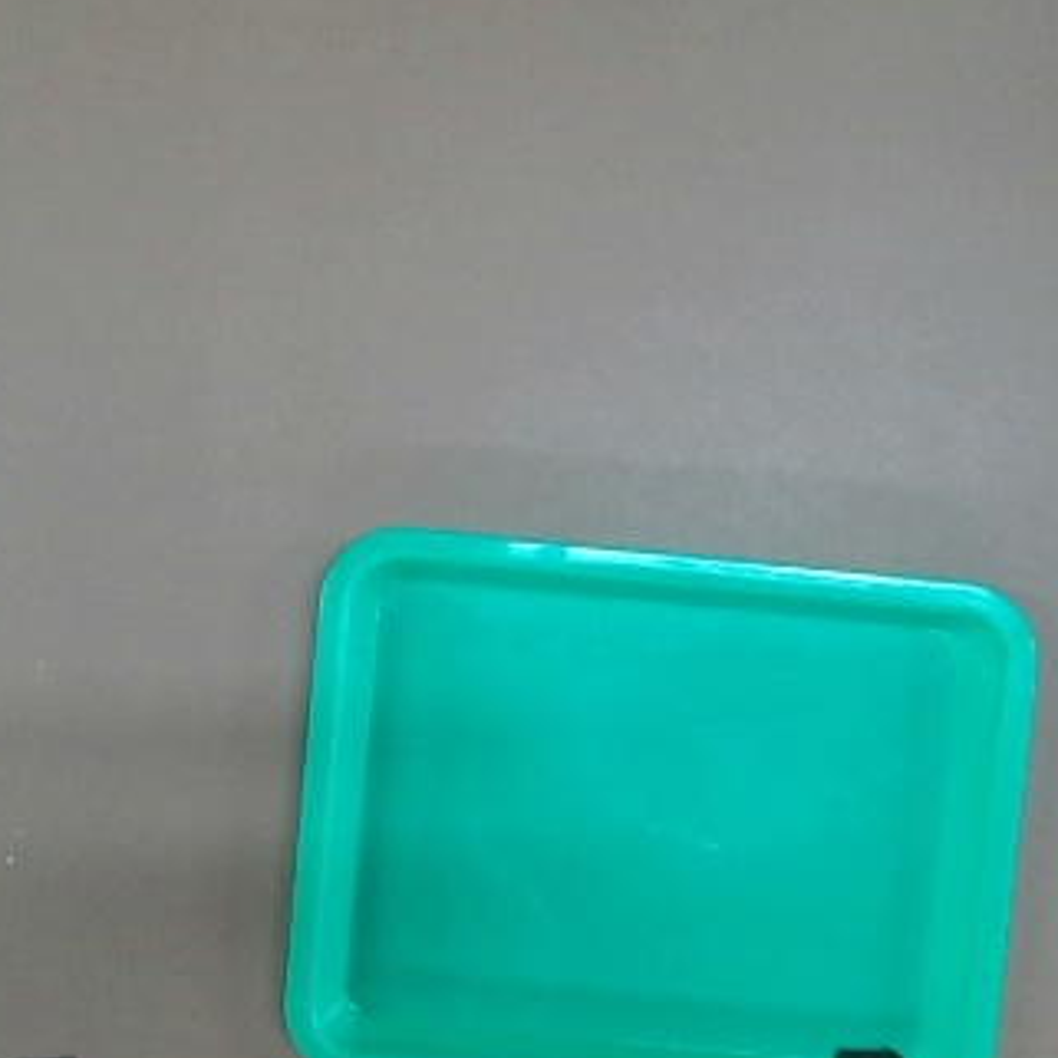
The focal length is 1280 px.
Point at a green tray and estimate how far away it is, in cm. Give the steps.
Pixel: (660, 822)
Edges: (304, 799), (1013, 870)
Apparent size = √((1013 - 304)² + (870 - 799)²) = 713 px
True size ≈ 33.0 cm
Depth = focal length × true size / apparent size = 1280 × 33.0 / 713 = 59.2 cm
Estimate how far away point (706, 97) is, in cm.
60.3
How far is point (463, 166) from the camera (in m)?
0.61
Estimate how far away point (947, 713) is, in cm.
61.0
